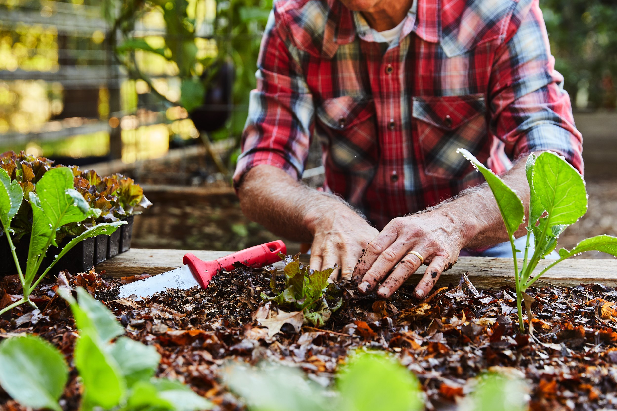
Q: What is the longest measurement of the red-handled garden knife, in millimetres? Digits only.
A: 291
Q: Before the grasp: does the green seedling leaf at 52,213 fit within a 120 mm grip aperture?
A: yep
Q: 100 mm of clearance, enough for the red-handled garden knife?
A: yep
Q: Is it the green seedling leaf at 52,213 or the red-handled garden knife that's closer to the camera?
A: green seedling leaf
